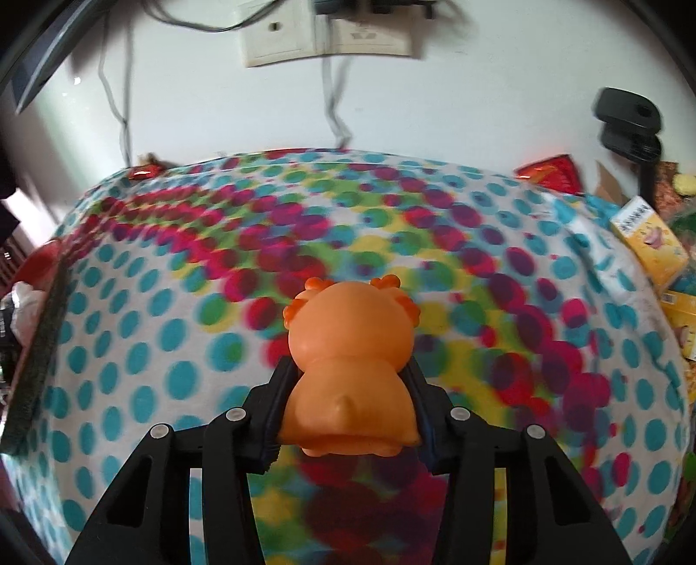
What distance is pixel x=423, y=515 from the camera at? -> around 8.4 centimetres
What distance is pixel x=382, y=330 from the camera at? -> around 9.2 centimetres
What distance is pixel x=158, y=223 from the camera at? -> around 22.2 centimetres
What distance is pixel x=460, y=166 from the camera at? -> around 24.5 centimetres
